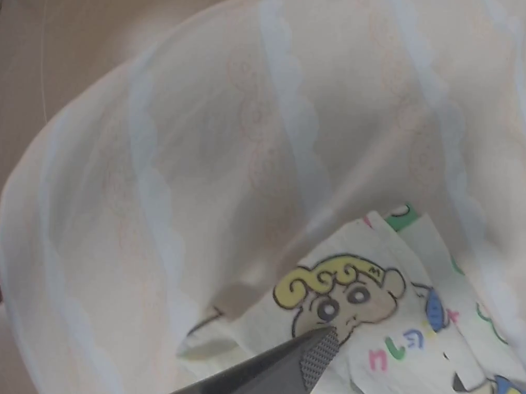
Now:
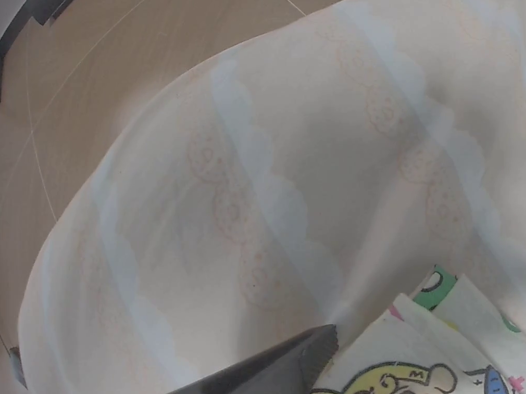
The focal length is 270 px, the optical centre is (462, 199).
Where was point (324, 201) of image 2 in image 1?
[331, 127]
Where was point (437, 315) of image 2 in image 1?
[400, 235]
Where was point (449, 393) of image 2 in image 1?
[397, 299]
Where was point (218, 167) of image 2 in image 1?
[251, 79]
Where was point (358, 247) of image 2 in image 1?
[349, 169]
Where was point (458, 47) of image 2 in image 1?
[467, 37]
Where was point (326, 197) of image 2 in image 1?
[333, 124]
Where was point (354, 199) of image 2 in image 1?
[356, 132]
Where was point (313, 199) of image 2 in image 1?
[323, 123]
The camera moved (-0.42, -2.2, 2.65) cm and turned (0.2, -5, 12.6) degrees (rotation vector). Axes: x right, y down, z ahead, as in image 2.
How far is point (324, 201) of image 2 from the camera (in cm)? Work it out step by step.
Match in image 1: (331, 127)
Lens distortion: too large to triangulate
Depth ≈ 10.1 cm
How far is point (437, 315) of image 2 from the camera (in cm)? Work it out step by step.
Match in image 1: (400, 235)
Lens distortion: too large to triangulate
Depth ≈ 9.6 cm
